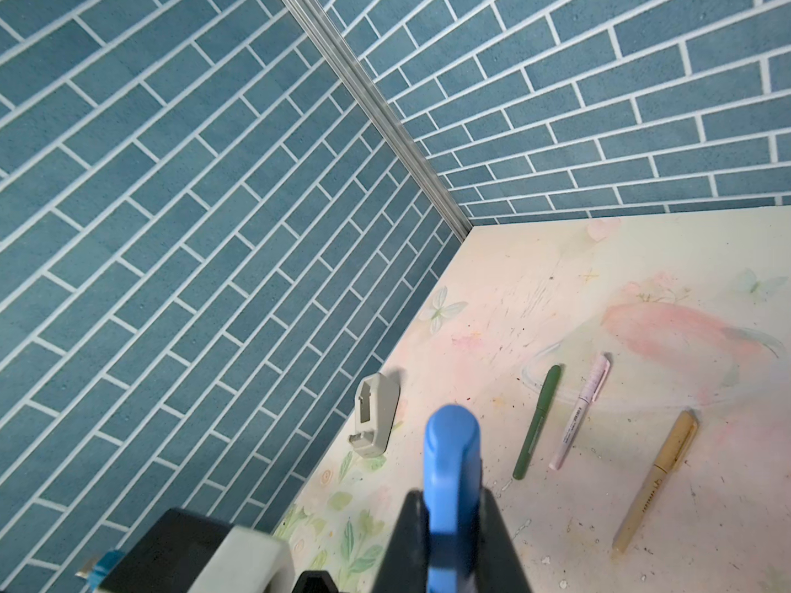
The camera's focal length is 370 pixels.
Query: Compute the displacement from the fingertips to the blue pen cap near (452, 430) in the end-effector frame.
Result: Right: 0.1 inches / up: 1.1 inches / back: 0.1 inches
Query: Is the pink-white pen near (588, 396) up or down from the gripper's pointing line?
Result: Down
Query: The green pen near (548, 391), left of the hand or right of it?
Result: Right
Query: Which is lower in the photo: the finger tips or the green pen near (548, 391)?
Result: The finger tips
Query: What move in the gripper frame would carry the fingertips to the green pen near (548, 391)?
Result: Right: 5.3 inches / down: 8.9 inches / forward: 12.0 inches
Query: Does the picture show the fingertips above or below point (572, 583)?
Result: Above
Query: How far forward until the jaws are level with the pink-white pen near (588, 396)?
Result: 10.8 inches
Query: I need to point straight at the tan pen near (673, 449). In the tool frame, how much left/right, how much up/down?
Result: Right: 8.6 inches / down: 7.5 inches
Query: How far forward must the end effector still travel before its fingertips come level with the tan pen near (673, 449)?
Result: 7.4 inches
